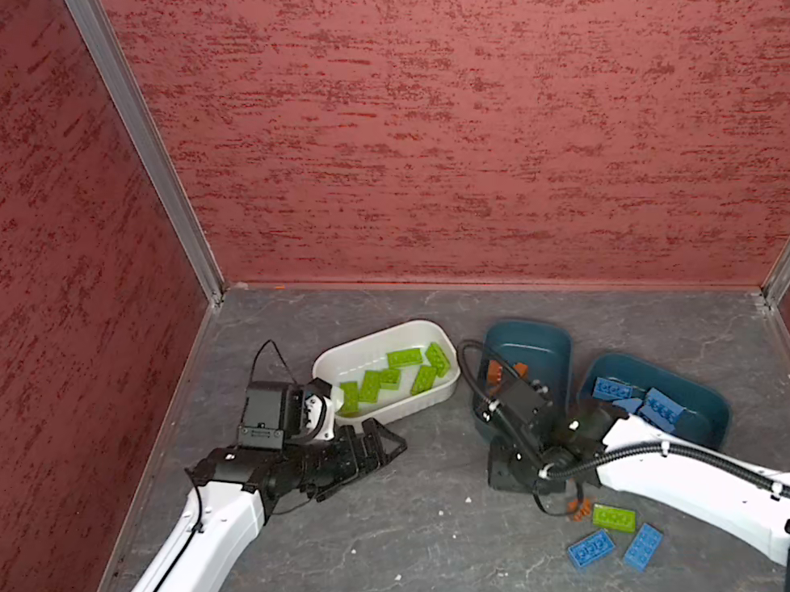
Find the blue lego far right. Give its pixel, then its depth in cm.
(645, 544), 87.5 cm
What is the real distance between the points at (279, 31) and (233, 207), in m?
0.367
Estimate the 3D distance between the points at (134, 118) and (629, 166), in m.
0.848
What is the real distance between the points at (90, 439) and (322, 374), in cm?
36.0
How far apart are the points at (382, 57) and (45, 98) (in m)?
0.463
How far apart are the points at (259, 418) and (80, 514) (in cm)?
42.0
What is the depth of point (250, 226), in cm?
116.7
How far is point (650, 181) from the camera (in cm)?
108.5
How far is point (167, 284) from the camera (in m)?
1.102
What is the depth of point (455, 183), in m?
1.082
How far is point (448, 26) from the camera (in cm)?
86.2
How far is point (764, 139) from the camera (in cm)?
102.0
